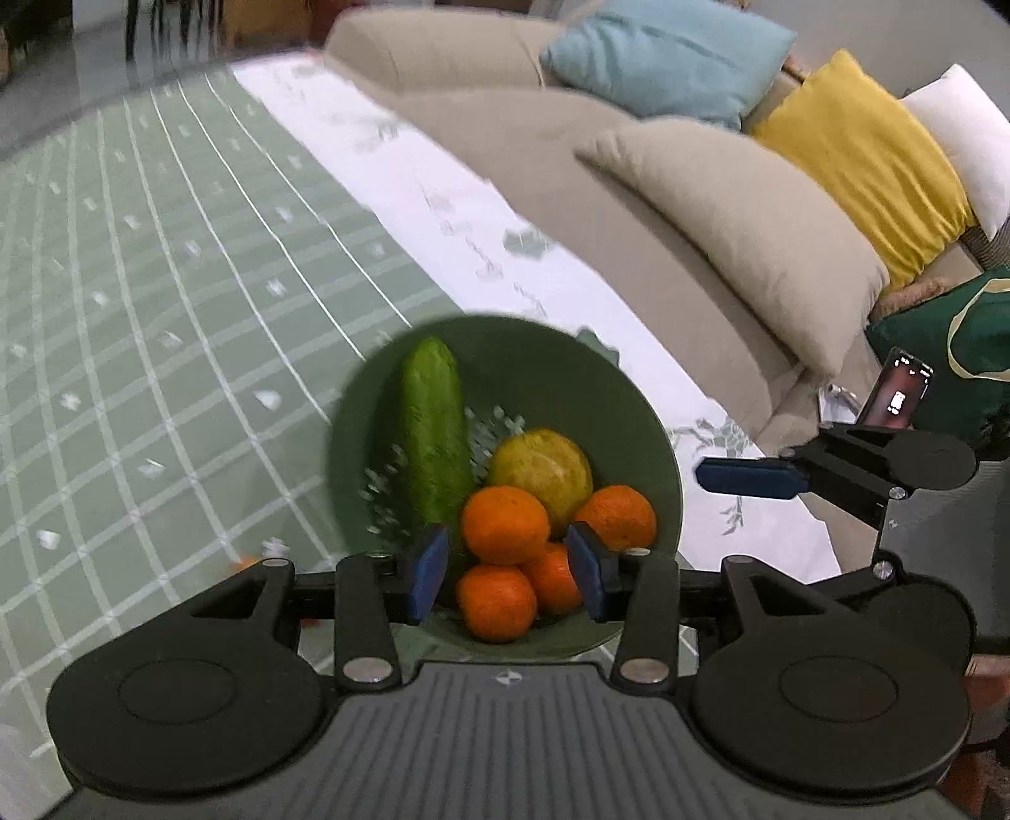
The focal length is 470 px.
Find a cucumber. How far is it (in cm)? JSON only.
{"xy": [436, 434], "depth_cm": 24.6}
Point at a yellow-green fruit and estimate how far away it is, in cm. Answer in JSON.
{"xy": [538, 462], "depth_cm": 26.2}
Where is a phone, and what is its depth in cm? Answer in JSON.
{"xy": [903, 383], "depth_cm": 34.9}
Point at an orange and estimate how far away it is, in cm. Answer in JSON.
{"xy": [496, 599], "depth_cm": 21.8}
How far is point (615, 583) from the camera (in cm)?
10.2
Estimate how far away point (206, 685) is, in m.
0.05
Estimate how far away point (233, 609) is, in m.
0.07
